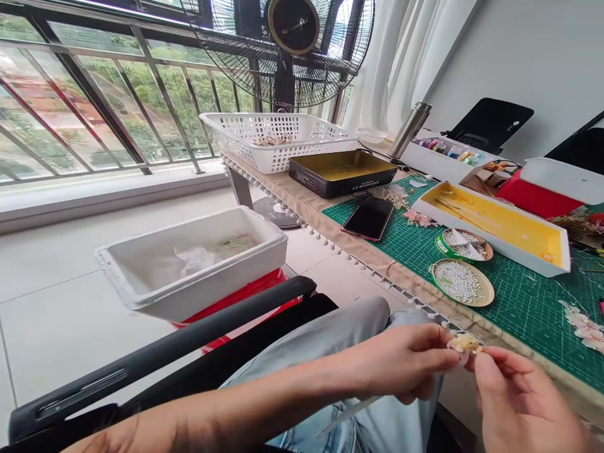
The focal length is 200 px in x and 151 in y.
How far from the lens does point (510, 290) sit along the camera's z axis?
28.1cm

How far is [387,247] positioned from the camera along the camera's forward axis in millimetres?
341

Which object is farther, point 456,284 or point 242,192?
point 242,192

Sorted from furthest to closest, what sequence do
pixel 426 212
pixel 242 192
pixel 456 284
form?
pixel 242 192 > pixel 426 212 > pixel 456 284

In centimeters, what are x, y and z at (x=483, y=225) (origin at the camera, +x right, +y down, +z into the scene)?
(44.1, -0.4, 41.1)

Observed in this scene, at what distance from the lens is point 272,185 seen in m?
0.490

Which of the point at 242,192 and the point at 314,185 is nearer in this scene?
the point at 314,185

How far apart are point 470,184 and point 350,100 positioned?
5.520 feet

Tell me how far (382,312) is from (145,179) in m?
1.762

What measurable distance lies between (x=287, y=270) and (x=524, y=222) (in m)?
0.843

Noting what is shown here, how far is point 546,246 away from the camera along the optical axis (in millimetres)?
364

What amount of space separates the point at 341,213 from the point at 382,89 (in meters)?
1.891

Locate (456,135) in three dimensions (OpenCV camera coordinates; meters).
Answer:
(1.417, -1.123, 1.601)

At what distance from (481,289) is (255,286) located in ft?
1.697

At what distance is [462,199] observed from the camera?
1.607 ft

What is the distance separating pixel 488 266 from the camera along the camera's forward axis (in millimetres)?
318

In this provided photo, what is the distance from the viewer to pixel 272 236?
0.508 metres

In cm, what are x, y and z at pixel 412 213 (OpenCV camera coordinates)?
(24.4, -3.9, 40.3)

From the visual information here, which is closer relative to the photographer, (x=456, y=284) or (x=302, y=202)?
(x=456, y=284)

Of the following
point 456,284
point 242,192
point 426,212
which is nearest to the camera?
point 456,284

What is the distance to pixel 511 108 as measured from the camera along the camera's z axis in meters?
1.242

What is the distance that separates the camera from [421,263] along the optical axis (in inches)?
12.50

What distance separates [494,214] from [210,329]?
0.706 m
